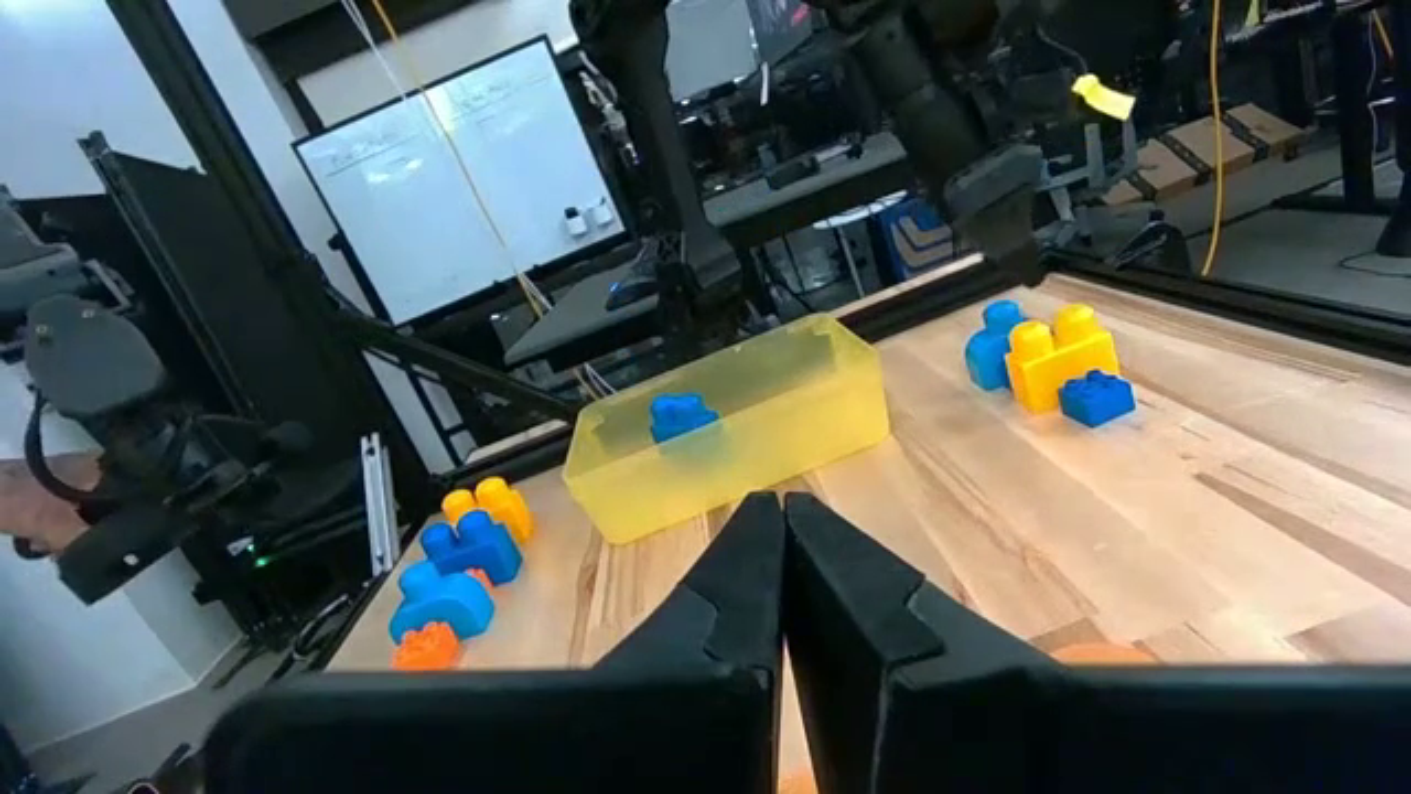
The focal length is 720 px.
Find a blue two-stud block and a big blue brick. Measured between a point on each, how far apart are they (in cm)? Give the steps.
Blue two-stud block: pixel (669, 406), depth ≈ 62.7 cm
Big blue brick: pixel (986, 349), depth ≈ 54.6 cm
Difference across the image ≈ 25.2 cm
Depth difference = 62.7 - 54.6 = 8.1 cm
Distance = sqrt(difference across the image^2 + depth difference^2) = sqrt(25.2^2 + 8.1^2) = 26.5 cm
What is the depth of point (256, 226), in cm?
68.2
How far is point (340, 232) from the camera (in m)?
2.88
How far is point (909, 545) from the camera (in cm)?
41.7
